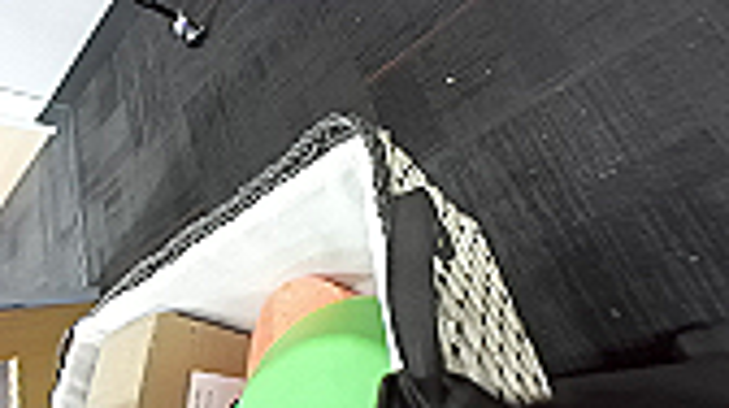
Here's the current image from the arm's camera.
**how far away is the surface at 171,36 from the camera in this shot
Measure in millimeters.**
about 1353mm

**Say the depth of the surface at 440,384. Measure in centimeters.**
about 13.1cm

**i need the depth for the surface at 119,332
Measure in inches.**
about 13.9in

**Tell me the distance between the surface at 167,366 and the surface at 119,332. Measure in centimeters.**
about 6.9cm

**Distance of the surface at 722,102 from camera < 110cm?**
yes

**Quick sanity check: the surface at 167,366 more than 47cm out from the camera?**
no

